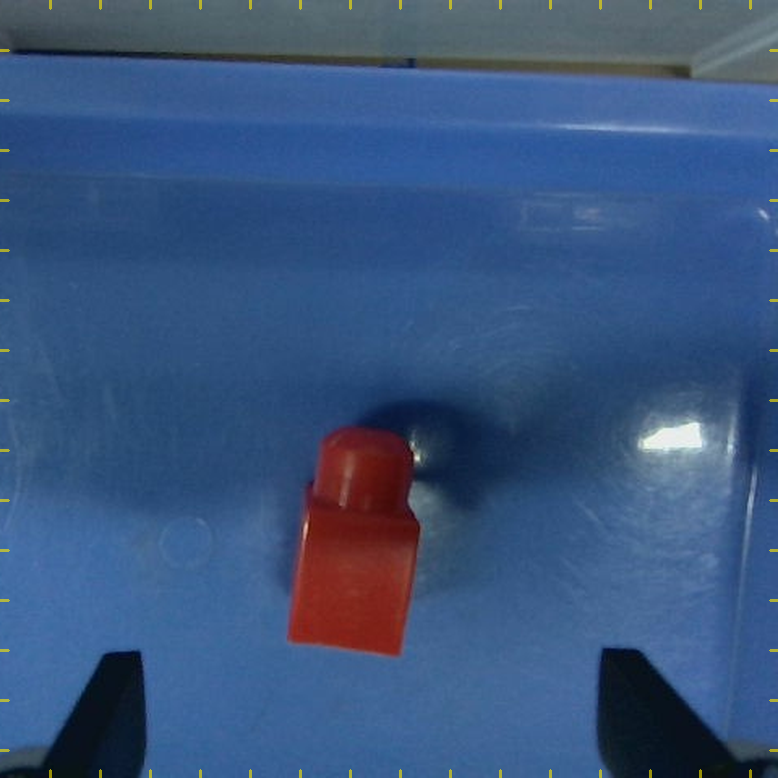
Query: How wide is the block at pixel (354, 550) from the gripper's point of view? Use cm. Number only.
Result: 2.9
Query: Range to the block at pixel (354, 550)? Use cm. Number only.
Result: 18.9
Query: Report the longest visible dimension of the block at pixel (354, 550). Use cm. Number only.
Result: 5.8
